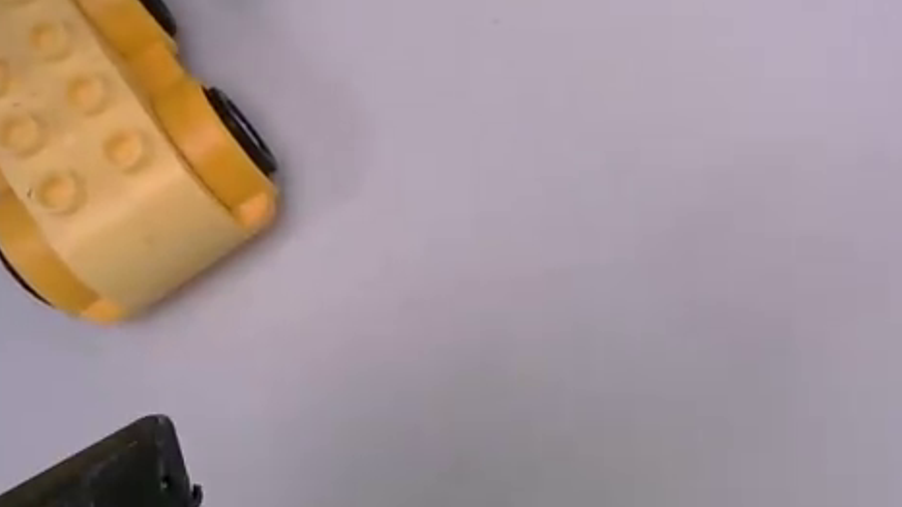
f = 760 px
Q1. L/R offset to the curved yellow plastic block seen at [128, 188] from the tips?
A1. Left by 0.095 m.

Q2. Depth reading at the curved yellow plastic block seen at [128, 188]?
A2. Approximately 0.167 m.

